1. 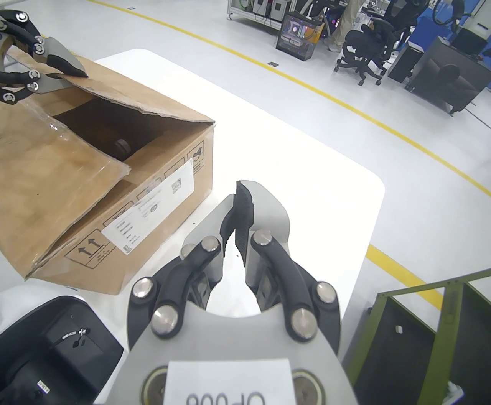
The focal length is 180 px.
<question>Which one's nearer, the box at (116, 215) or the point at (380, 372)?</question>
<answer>the box at (116, 215)</answer>
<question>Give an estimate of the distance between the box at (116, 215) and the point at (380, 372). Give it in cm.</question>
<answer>approximately 102.9 cm</answer>
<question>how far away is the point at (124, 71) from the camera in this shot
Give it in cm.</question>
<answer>approximately 59.0 cm</answer>
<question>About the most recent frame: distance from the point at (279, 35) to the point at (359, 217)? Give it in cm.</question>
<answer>approximately 302.2 cm</answer>
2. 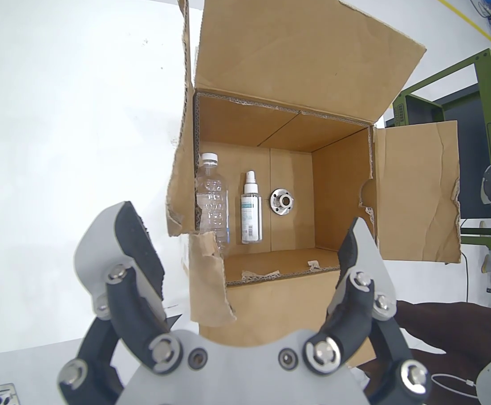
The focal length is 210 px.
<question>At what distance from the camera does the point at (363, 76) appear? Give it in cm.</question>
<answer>approximately 28.0 cm</answer>
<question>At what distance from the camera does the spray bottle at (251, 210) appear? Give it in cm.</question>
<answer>approximately 40.2 cm</answer>
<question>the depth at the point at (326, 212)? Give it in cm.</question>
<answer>approximately 46.2 cm</answer>
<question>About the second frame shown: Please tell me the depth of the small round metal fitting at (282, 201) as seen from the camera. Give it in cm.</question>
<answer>approximately 45.9 cm</answer>
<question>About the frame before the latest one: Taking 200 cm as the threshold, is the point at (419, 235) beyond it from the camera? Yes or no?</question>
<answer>no</answer>
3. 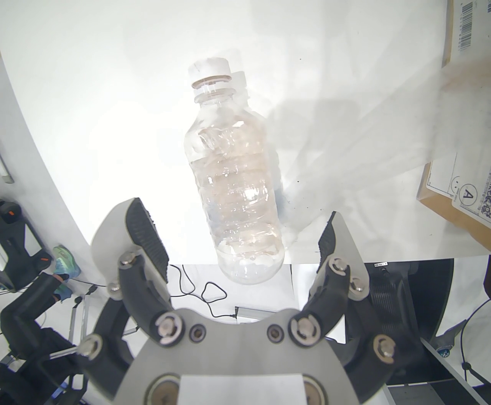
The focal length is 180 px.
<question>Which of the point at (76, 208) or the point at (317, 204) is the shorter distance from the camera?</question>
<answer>the point at (317, 204)</answer>
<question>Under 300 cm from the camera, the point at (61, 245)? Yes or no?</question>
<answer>yes</answer>
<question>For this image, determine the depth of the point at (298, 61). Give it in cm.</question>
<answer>approximately 14.1 cm</answer>
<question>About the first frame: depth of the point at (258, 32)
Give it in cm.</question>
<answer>approximately 272.3 cm</answer>
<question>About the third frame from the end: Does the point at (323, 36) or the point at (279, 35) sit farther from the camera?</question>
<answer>the point at (323, 36)</answer>
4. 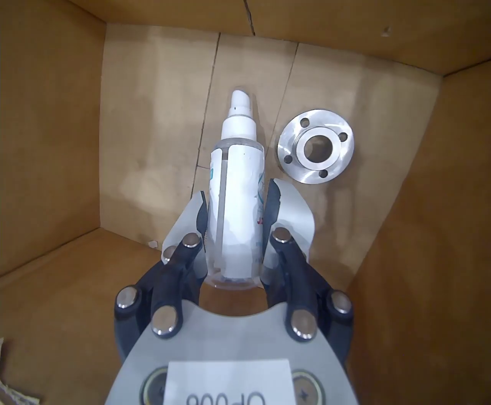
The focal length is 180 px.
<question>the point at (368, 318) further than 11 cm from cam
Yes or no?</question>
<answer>yes</answer>
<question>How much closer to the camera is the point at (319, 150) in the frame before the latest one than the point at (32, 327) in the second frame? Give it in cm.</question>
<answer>12.3 cm</answer>
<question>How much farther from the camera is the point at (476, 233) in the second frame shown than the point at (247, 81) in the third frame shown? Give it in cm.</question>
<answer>78.9 cm</answer>
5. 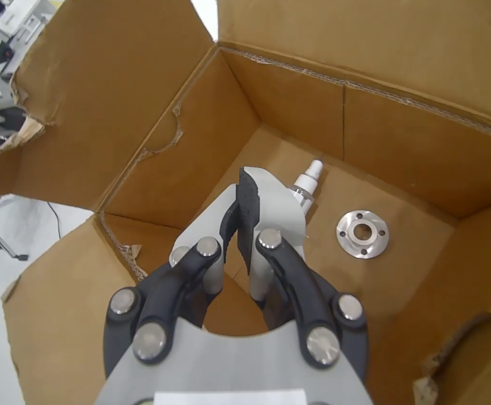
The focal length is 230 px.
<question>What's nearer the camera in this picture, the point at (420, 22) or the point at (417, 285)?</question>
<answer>the point at (420, 22)</answer>
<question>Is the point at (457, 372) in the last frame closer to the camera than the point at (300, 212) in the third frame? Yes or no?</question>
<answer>yes</answer>
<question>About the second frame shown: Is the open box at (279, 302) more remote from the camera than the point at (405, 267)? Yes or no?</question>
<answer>no</answer>
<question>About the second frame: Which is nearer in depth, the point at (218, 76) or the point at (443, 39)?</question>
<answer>the point at (218, 76)</answer>
